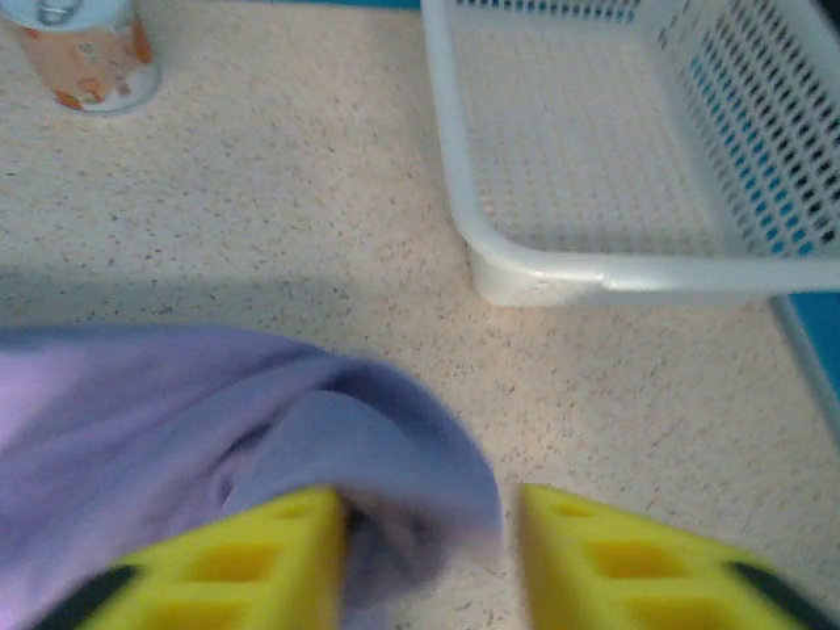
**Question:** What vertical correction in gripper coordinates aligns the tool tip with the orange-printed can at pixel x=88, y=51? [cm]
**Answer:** Shift 8.2 cm up.

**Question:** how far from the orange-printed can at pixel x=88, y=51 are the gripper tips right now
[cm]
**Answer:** Looks like 35.4 cm.

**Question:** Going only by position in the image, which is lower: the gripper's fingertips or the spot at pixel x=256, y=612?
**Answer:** The spot at pixel x=256, y=612 is lower in the image.

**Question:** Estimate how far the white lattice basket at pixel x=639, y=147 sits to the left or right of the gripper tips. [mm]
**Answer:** From here, 166 mm to the right.

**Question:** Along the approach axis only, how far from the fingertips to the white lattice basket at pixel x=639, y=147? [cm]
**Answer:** I'd say 34.8 cm.

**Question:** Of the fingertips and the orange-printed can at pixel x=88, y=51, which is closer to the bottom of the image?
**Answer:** The fingertips are closer to the bottom edge than the orange-printed can at pixel x=88, y=51.

